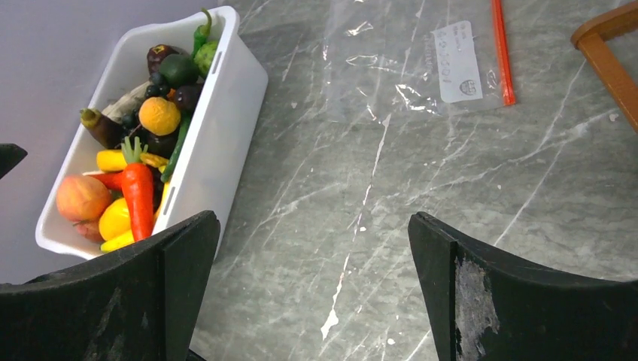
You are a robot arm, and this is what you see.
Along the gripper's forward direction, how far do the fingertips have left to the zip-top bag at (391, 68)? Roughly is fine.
About 38 cm.
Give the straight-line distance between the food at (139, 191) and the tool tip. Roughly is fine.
About 41 cm.
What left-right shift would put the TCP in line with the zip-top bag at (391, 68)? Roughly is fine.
Right: 11 cm.
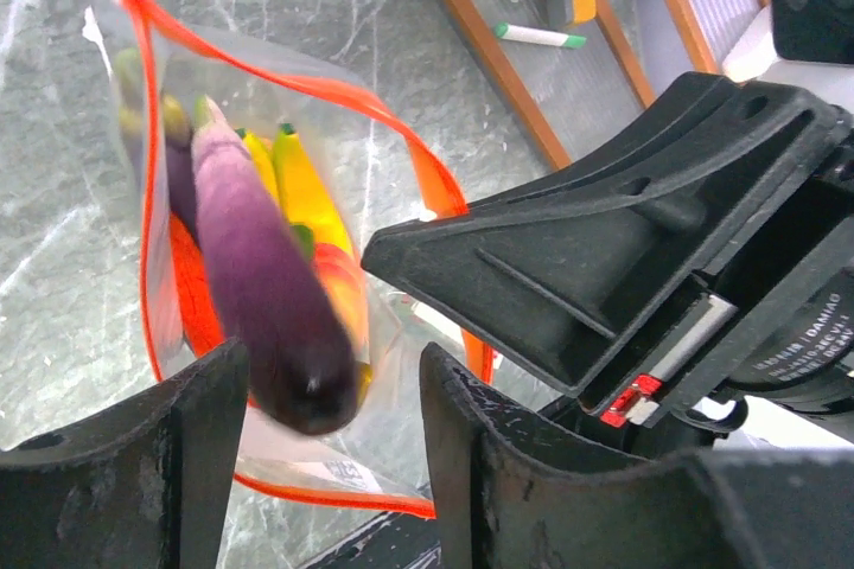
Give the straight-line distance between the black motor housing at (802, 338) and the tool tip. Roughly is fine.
About 14 cm.
